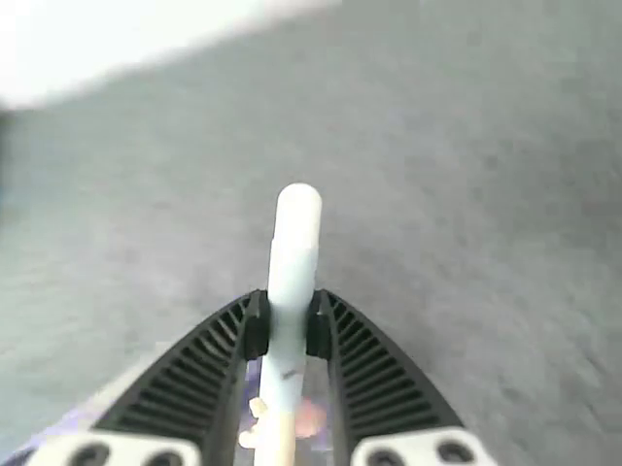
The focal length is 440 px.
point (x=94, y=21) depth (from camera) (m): 0.409
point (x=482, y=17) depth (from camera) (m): 0.363
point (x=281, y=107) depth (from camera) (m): 0.409
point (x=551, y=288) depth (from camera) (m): 0.301
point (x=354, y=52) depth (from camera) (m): 0.396
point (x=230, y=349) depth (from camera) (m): 0.106
